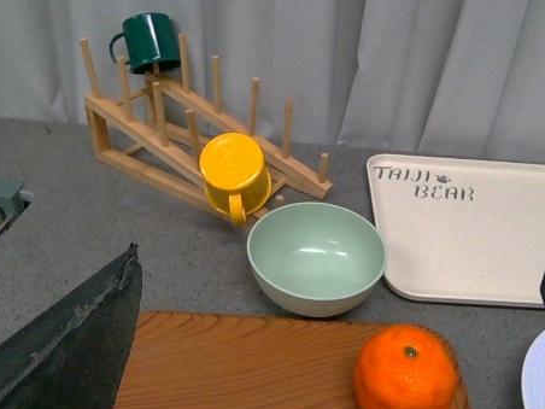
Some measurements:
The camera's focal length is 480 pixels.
### Estimate depth: the spot at (x=493, y=35).
0.613 metres.

### how far between the spot at (x=58, y=196) and the spot at (x=418, y=351)
0.489 metres.

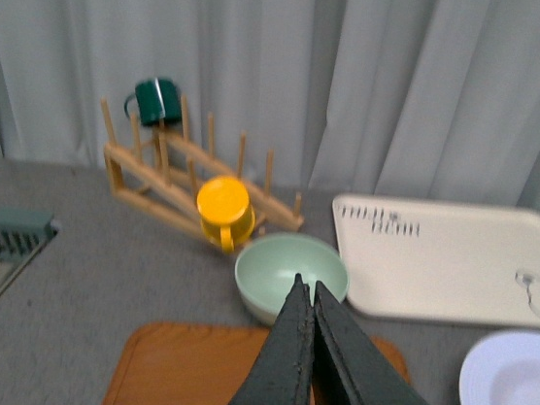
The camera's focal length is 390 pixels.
### Estimate depth: the spot at (x=149, y=69).
0.670 metres.

### how far between the spot at (x=73, y=299) and the spot at (x=197, y=286)
0.154 metres.

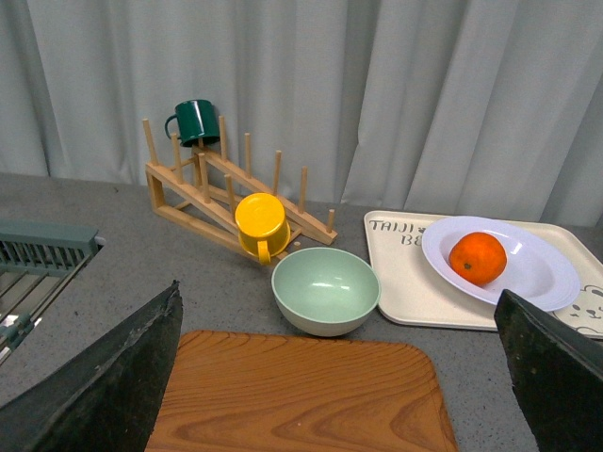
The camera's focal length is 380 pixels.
### Estimate depth: the spot at (x=175, y=422).
0.359 metres.

### how far between the spot at (x=79, y=35) and the spot at (x=73, y=70)
0.062 metres.

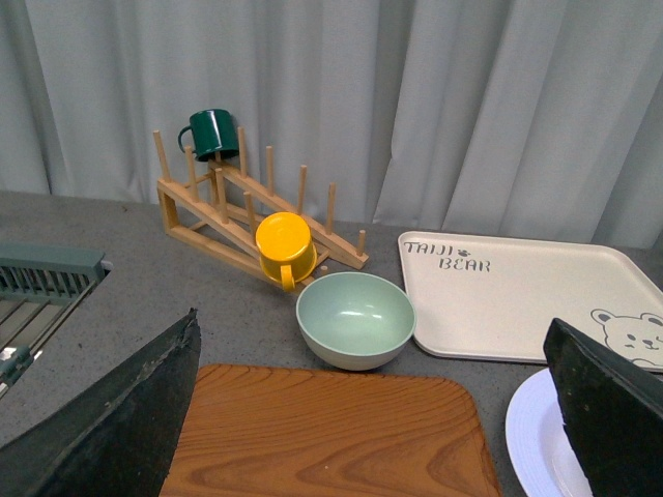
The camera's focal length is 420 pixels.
### Estimate depth: the spot at (x=226, y=50).
0.630 metres.

### how far between the spot at (x=339, y=401) and the spot at (x=567, y=375)
0.357 metres.

